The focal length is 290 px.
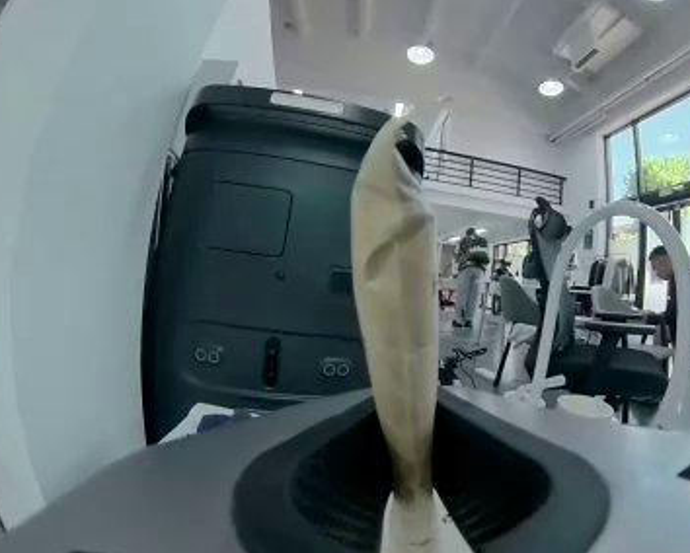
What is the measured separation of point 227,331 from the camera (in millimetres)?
518

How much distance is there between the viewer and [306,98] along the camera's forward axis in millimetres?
452

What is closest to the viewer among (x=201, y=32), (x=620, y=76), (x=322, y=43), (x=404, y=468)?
(x=404, y=468)

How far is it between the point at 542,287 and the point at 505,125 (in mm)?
5703

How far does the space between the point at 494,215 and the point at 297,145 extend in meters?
5.648

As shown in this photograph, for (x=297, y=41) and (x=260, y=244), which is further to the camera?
(x=297, y=41)

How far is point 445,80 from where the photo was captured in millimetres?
4807

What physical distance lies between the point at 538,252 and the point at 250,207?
1.011 metres

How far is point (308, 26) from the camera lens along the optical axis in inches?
184.42

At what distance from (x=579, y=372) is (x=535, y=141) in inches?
244.13

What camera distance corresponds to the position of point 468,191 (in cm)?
524.9

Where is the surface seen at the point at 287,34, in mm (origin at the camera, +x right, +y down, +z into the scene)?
(-1327, -4619, 4704)

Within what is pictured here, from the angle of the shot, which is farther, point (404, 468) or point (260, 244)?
point (260, 244)

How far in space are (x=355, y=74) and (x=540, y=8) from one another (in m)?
3.480

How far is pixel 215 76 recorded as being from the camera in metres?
1.515

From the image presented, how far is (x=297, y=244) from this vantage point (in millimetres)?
521

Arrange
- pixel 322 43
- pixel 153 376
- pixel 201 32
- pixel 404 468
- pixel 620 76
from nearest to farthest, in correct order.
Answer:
pixel 404 468 < pixel 201 32 < pixel 153 376 < pixel 620 76 < pixel 322 43

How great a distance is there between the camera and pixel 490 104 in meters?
4.900

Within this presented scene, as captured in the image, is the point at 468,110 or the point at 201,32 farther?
the point at 468,110

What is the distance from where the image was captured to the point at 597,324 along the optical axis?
753 mm

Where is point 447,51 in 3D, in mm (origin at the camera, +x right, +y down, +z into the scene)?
(1782, -4302, 4425)

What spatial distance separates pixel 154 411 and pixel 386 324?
629mm

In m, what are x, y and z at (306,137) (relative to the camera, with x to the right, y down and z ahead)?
(-0.077, -0.255, 0.516)
